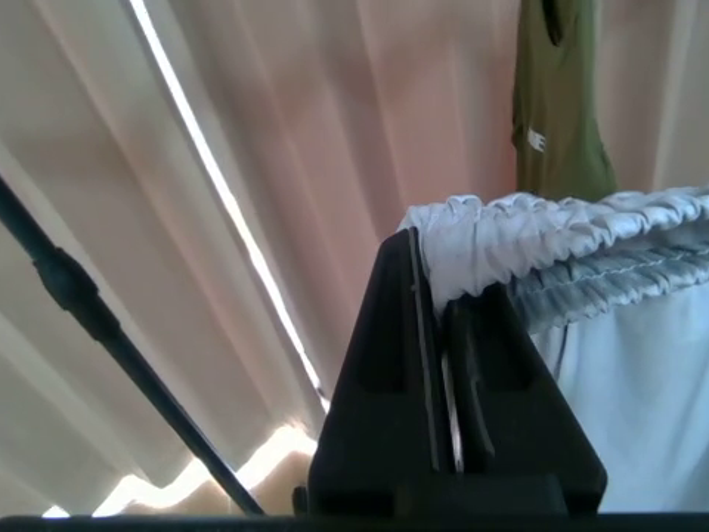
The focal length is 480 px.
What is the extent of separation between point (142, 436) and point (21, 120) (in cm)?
60.3

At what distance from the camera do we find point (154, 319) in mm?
755

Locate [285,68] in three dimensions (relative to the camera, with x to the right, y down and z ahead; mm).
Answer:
(-78, -229, 565)

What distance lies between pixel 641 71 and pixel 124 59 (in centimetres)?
66.7

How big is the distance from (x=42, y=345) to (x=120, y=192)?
30.8cm

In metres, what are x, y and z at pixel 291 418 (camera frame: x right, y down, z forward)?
(-0.122, 0.304, 0.967)

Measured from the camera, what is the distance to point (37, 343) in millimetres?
755

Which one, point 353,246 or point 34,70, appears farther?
point 353,246

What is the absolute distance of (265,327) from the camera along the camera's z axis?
79.9 cm

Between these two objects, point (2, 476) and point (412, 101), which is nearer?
point (412, 101)

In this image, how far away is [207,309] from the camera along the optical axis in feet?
2.476

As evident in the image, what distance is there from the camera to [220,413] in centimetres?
91.9

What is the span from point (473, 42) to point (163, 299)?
1.847 feet

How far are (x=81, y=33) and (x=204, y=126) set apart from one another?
0.145 m

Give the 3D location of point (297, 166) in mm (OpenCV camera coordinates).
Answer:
(-72, -131, 640)

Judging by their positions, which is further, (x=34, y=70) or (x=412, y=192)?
(x=412, y=192)

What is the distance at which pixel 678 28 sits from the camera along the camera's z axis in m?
0.620

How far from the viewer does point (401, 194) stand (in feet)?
2.306

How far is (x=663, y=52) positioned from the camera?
63.8 cm

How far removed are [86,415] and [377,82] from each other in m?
0.744

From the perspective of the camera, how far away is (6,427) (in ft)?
2.795
